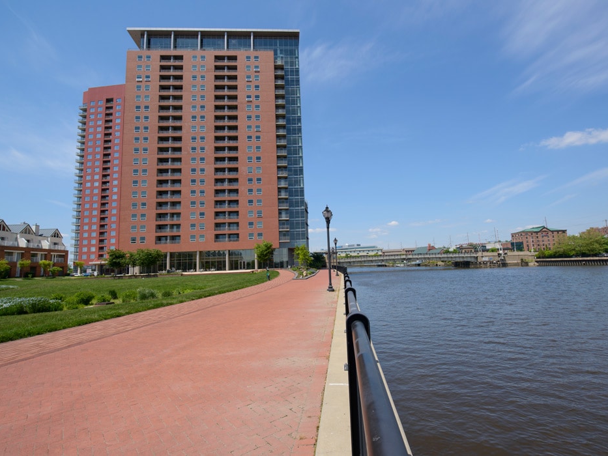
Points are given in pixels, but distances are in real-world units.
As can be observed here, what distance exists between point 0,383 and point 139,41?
87484mm

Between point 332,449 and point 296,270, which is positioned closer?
point 332,449

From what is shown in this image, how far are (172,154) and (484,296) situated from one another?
60.2 metres

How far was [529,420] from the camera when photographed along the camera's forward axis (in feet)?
18.4

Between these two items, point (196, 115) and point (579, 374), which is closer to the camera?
point (579, 374)

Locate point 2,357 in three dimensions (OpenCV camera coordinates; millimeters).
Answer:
(-6849, 2956, 7862)

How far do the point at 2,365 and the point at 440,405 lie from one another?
8919 mm

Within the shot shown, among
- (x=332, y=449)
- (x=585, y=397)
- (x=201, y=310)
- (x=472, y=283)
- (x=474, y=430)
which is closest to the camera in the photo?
(x=332, y=449)

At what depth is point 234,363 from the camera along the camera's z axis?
674 cm

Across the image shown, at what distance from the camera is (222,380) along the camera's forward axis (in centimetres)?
584

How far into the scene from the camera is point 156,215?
213 ft

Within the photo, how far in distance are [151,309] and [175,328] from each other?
5319 mm

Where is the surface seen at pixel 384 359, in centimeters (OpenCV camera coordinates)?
(202, 331, 855)

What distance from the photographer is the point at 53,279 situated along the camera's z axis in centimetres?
5505

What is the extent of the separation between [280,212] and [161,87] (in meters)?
34.2

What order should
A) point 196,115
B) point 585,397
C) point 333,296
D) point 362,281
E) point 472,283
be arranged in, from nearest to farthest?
point 585,397 < point 333,296 < point 472,283 < point 362,281 < point 196,115

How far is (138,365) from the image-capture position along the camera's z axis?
687 centimetres

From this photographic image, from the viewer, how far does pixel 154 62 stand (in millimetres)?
67922

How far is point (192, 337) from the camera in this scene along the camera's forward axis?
9288 mm

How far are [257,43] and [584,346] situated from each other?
267 ft

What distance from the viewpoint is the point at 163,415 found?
4645 mm

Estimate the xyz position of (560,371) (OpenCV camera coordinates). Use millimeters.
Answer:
(5767, 3236, 7634)

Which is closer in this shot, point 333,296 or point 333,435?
point 333,435
